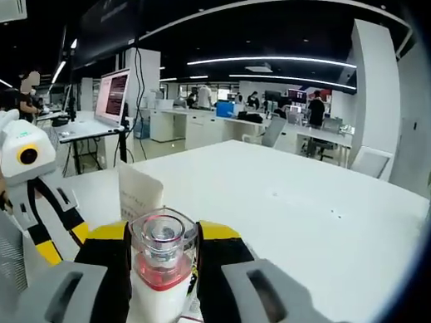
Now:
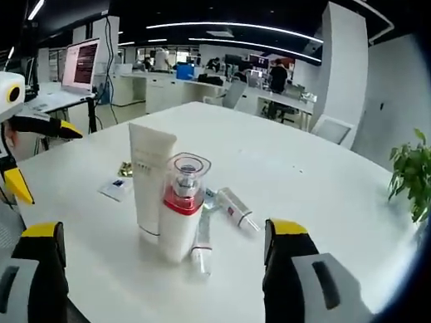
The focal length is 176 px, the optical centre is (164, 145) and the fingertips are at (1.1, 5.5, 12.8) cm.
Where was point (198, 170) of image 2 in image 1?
[177, 235]
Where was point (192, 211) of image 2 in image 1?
[167, 286]
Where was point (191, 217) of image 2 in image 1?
[167, 292]
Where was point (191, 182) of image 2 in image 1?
[166, 251]
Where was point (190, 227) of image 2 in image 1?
[168, 301]
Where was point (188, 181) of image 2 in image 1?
[163, 250]
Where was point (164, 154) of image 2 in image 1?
[150, 204]
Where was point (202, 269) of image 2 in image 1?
out of view
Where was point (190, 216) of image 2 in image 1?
[165, 291]
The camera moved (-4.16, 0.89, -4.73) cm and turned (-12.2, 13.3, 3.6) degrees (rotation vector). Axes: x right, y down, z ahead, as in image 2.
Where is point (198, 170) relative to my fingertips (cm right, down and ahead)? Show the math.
In image 1: (177, 235)
Lens distortion: large, but it has little effect on this depth
With the camera's turn undone = (177, 235) rotated by (12.2, -13.3, -3.6) degrees = (140, 192)
Parallax in x = 140 − 198 = -58 px
Pixels from centre = 140 − 164 = -24 px
Depth = (focal length × move right − pixels from centre × move ahead) ÷ parallax = (176 × (-4.16) − (-24) × (-4.73)) ÷ (-58) = (-732.16 − 113.52) ÷ (-58) = -845.68 ÷ (-58) = 14.6 cm
Right of the camera = (x − centre x) × depth ÷ focal length = (198 − 164) × 14.6 ÷ 176 = 2.8 cm
Down from the camera = (y − centre y) × depth ÷ focal length = (170 − 145) × 14.6 ÷ 176 = 2.1 cm
From the fingertips = (right, down, depth) − fingertips = (2.8, 2.1, 14.6) − (1.1, 5.5, 12.8) = (1.7, -3.4, 1.8) cm
Between the fingers? no
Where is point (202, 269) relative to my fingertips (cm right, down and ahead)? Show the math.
In image 1: out of view, so can't triangulate
Depth by eye ≈ 20.5 cm
Right of the camera ≈ 5.5 cm
Down from the camera ≈ 17.9 cm
From the fingertips = (right, down, depth) − fingertips = (5.5, 17.9, 20.5) − (1.1, 5.5, 12.8) = (4.4, 12.4, 7.7) cm
Between the fingers? no
